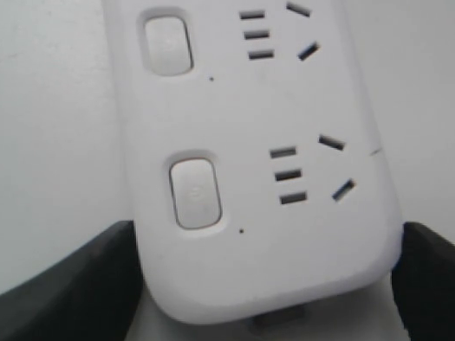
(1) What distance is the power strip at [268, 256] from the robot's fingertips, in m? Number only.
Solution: 0.027
